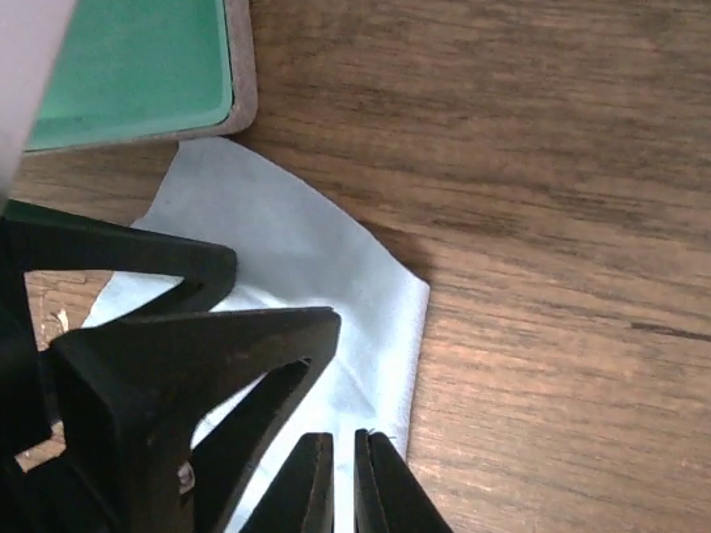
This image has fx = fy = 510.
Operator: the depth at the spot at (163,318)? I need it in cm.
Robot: approximately 8.5 cm
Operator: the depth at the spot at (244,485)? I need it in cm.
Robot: approximately 11.1 cm
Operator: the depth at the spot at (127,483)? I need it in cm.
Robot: approximately 6.8 cm
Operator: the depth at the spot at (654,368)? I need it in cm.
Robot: approximately 14.0 cm
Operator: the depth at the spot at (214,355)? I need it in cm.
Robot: approximately 8.4 cm
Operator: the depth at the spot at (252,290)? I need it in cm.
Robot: approximately 16.5 cm
